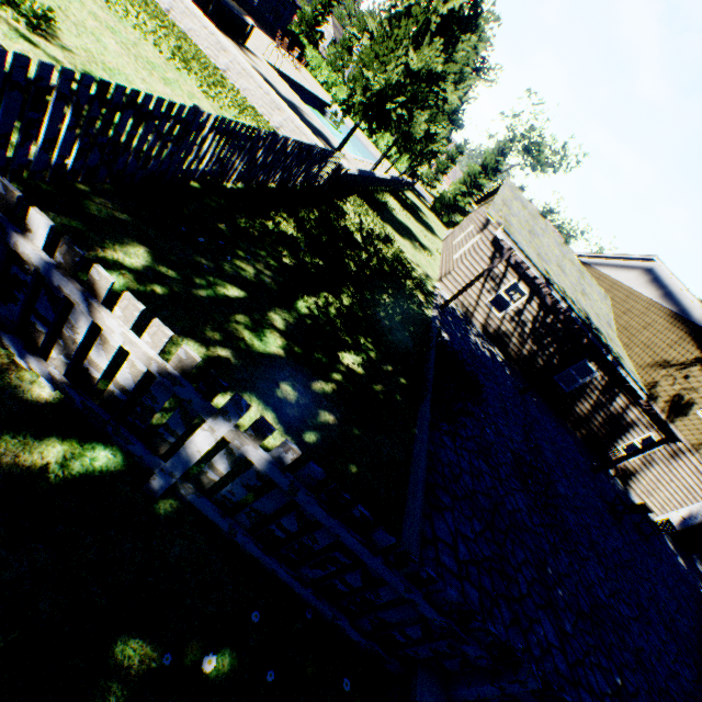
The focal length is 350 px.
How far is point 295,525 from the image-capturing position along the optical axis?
2.60m

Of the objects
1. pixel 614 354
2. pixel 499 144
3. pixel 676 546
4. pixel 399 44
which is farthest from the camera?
pixel 499 144

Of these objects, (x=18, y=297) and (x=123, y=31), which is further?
(x=123, y=31)

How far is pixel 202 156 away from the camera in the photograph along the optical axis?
5633mm

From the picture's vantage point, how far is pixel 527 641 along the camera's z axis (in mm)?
4883

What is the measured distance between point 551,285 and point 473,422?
936 cm

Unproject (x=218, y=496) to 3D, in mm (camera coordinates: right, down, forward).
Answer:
(-1009, 1110, 2680)

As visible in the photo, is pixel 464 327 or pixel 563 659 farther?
pixel 464 327

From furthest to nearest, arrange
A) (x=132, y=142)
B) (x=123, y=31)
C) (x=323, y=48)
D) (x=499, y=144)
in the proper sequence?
(x=323, y=48)
(x=499, y=144)
(x=123, y=31)
(x=132, y=142)

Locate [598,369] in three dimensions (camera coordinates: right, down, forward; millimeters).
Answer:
(11308, 827, 16047)

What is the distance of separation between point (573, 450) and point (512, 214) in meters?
12.3

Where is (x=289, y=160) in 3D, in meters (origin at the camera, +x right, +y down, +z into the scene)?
(-1.49, -4.57, 8.42)

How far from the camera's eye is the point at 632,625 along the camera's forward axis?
778 centimetres

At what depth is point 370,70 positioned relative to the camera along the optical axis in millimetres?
12445

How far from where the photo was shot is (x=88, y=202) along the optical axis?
164 inches

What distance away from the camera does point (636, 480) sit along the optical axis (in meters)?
17.8

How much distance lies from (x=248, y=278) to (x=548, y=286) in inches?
540

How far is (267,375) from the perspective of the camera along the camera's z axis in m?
4.49

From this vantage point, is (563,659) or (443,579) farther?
(563,659)

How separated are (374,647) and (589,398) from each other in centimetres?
1772

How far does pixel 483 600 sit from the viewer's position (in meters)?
4.76

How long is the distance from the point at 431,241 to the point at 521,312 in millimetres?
10055

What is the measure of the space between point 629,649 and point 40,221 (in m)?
11.0
